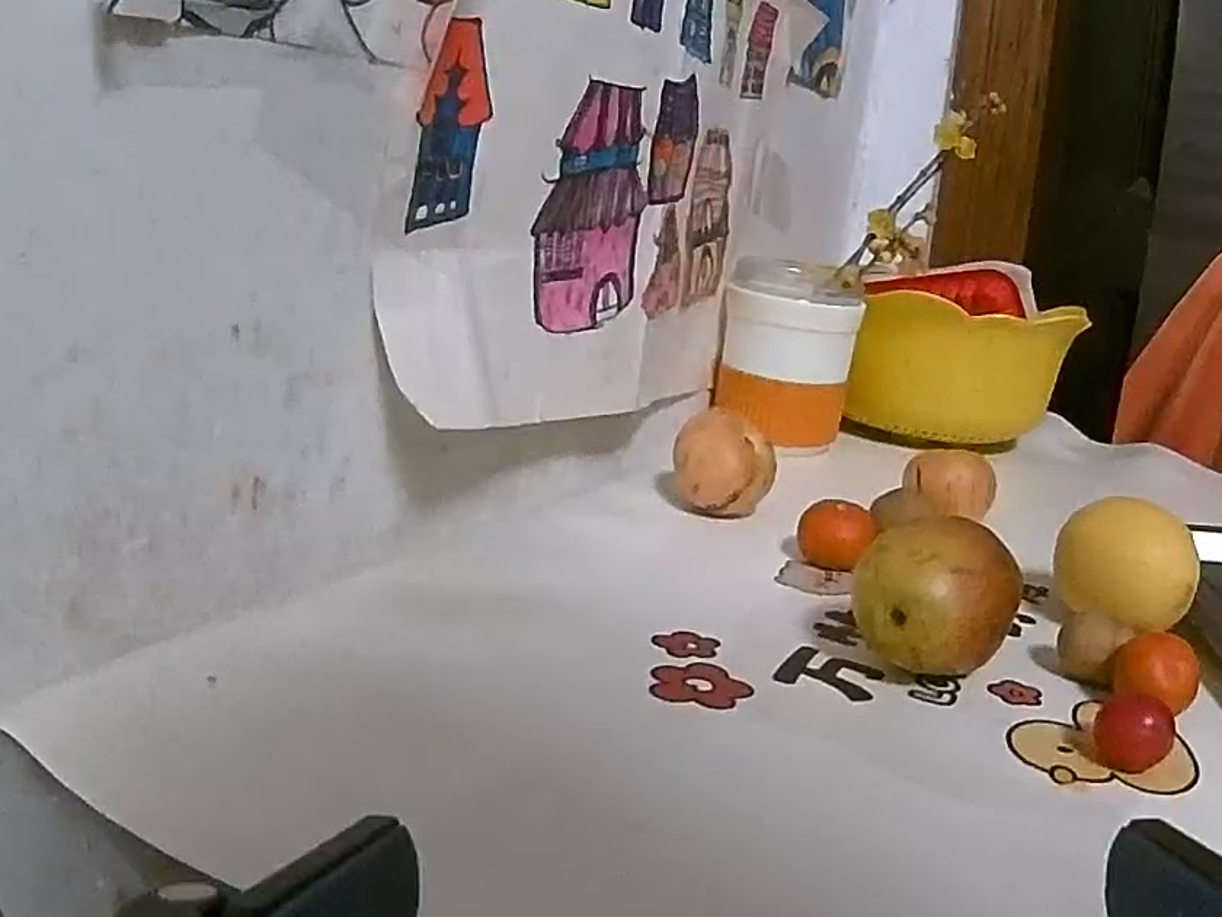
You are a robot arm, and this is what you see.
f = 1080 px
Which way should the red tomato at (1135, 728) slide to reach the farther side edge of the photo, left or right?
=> Left
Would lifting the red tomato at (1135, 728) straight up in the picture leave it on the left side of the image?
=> No
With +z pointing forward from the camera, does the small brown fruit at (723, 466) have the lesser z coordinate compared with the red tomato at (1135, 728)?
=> No
